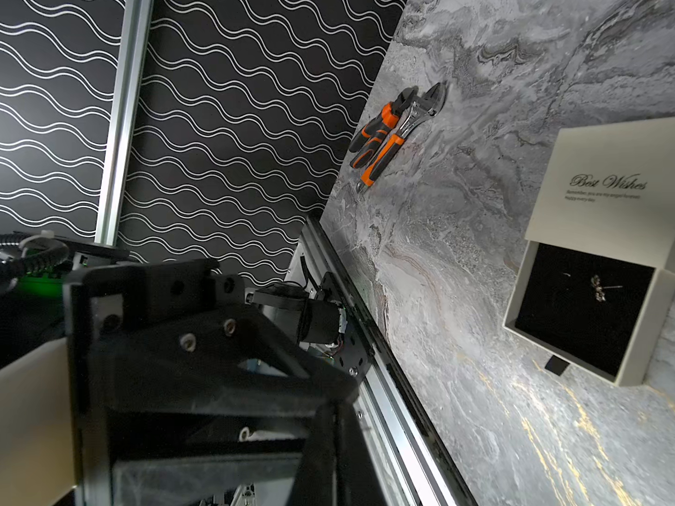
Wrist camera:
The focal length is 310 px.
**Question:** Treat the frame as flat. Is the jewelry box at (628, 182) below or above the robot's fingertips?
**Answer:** Above.

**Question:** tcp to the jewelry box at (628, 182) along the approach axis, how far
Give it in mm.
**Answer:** 120 mm.

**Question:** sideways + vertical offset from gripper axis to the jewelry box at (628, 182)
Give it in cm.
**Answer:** 17.2 cm right, then 3.7 cm up.

